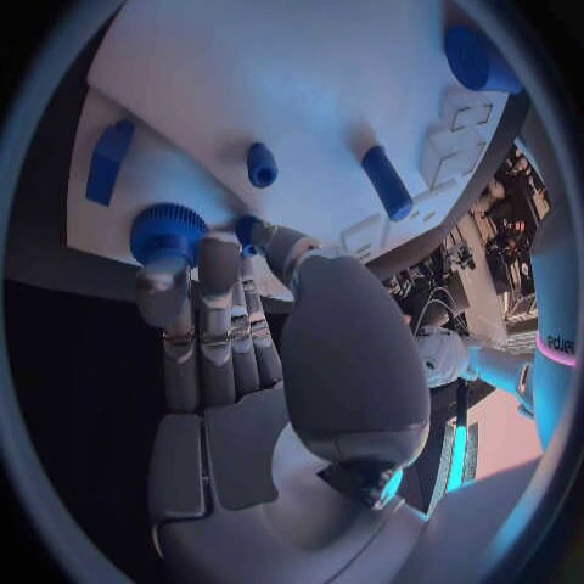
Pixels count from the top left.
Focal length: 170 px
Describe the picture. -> A grey robotic hand reaches toward a white board holding several blue parts, with a cluttered background at the right.
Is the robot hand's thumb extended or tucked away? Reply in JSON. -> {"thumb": "extended"}
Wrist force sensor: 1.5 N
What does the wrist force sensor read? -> 1.5 N
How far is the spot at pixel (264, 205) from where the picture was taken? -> 101 millimeters.
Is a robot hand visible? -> Yes, a grey one.
